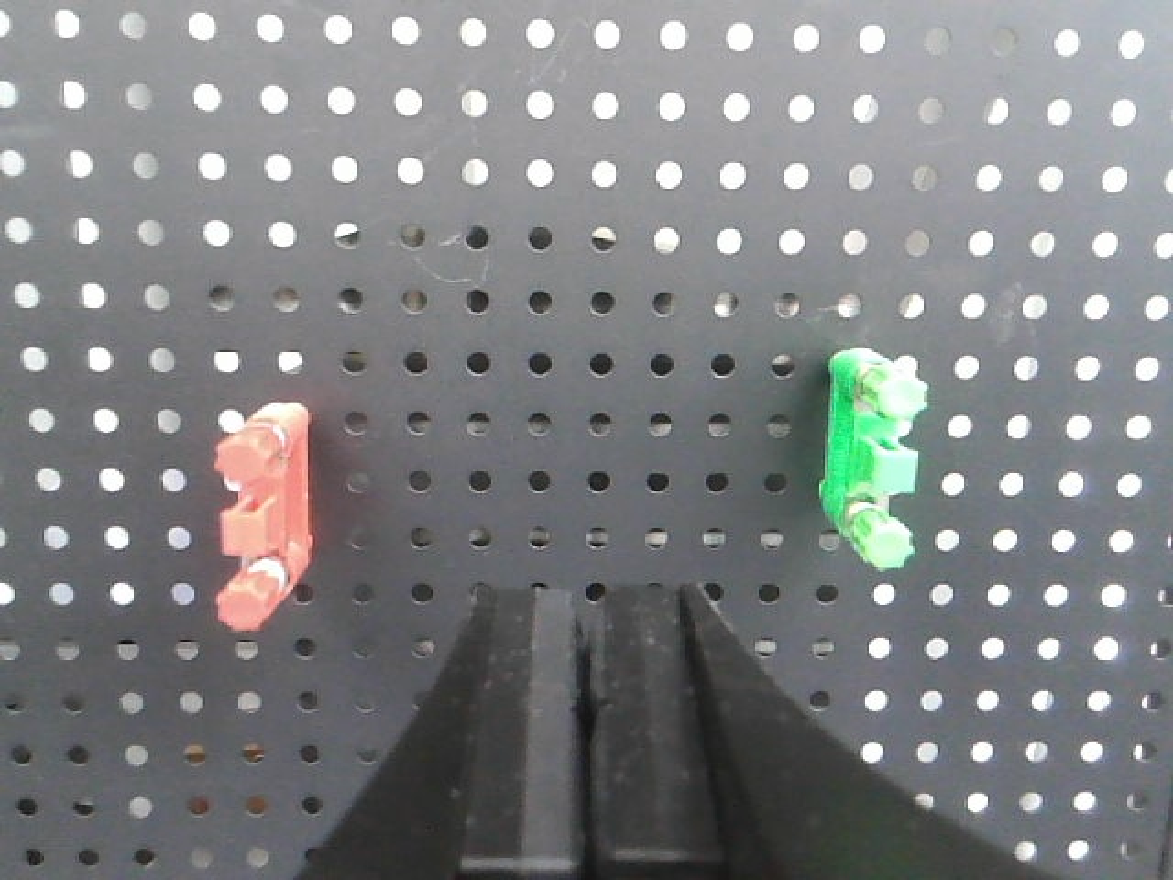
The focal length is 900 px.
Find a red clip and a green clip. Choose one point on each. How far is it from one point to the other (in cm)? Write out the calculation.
Red clip: at (263, 519), depth ≈ 20.5 cm
Green clip: at (871, 461), depth ≈ 21.0 cm
Offset across the image ≈ 13.9 cm
Depth offset = 21.0 - 20.5 = 0.5 cm
Total distance = √(offset across the image² + depth offset²) = √(13.9² + 0.5²) = 13.9 cm
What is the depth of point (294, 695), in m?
0.255
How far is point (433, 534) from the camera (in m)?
0.247
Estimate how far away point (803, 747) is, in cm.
7.6
